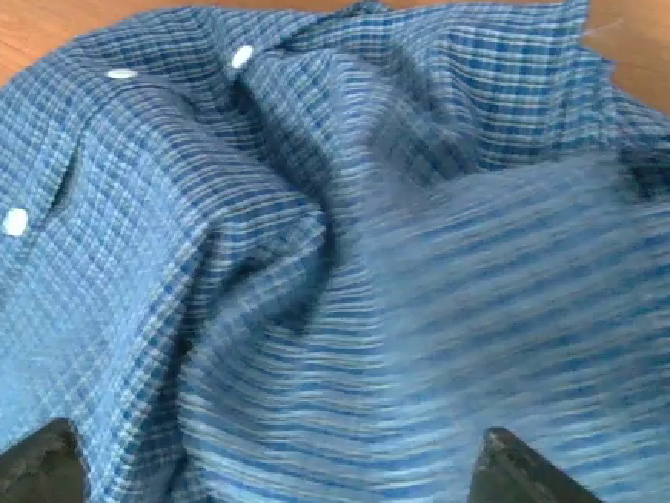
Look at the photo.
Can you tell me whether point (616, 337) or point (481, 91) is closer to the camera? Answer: Point (616, 337)
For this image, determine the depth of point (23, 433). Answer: About 23.0 cm
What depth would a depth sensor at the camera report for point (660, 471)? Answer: About 17.4 cm
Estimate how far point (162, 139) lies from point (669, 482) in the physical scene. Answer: About 19.7 cm
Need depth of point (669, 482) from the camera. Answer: About 17.6 cm
